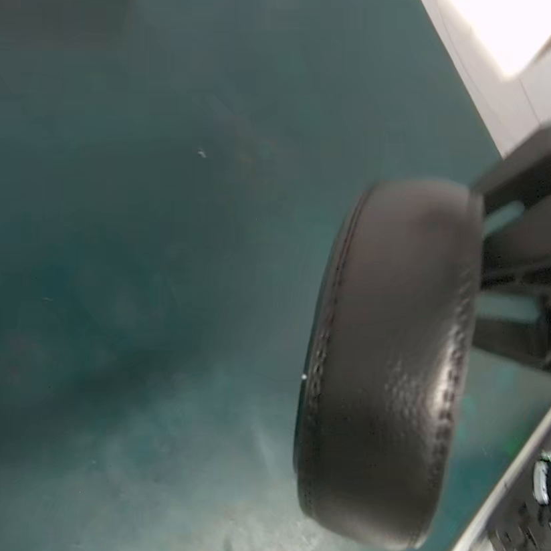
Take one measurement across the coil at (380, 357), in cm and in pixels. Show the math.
Physical size ≈ 3.9 cm
Edges: (309, 343), (464, 374)
Size in the image = √((464 - 309)² + (374 - 343)²) = 158 px
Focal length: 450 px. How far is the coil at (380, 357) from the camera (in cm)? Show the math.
Depth = focal length × physical size / size in the image = 450 × 3.9 / 158 = 11.1 cm
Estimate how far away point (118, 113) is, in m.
0.303
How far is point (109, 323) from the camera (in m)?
0.262
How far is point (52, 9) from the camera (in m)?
0.297
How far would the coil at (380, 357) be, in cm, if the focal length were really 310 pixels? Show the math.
Depth = focal length × physical size / size in the image = 310 × 3.9 / 158 = 7.7 cm
